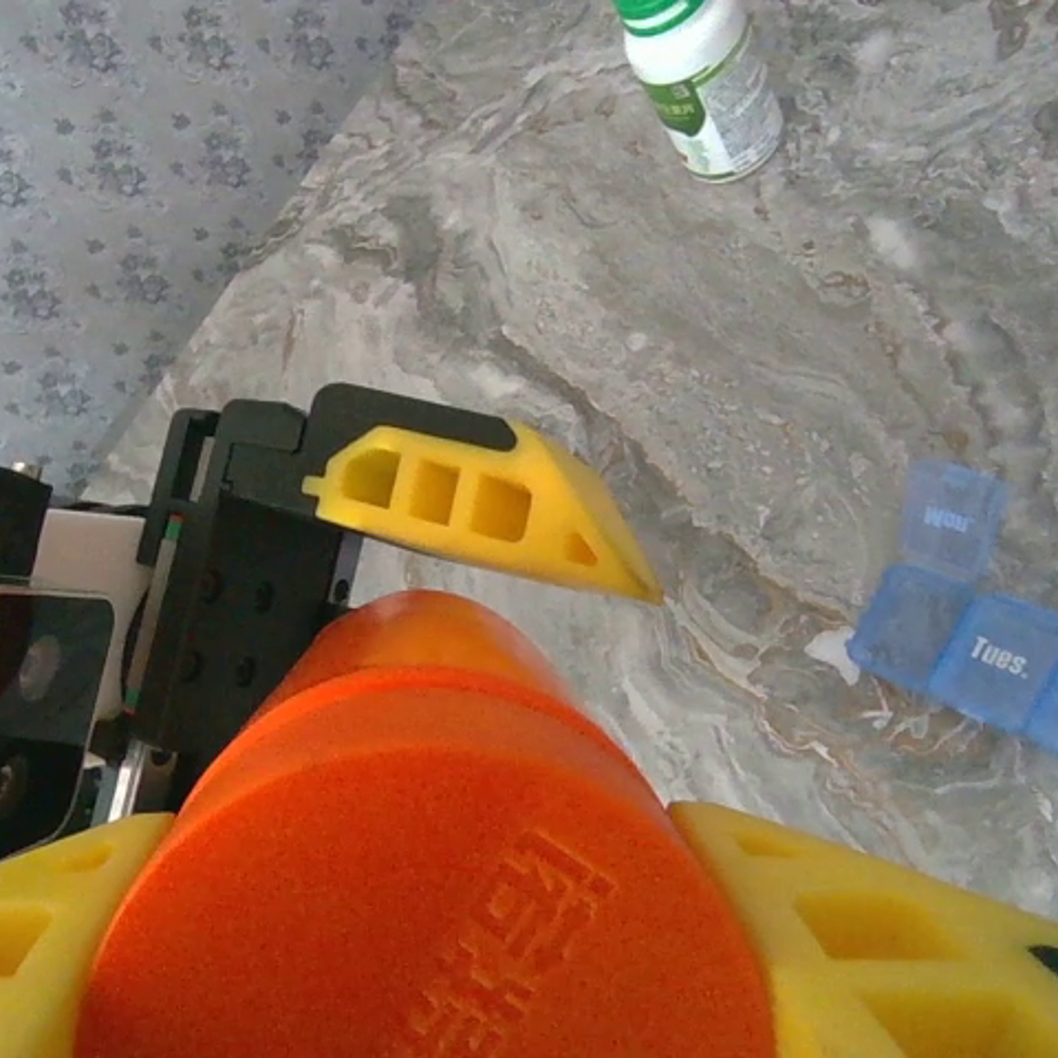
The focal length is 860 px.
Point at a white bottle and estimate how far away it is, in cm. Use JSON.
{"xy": [695, 56], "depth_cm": 36.2}
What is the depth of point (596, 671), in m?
0.374
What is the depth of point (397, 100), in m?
0.627
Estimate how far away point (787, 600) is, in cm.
33.6
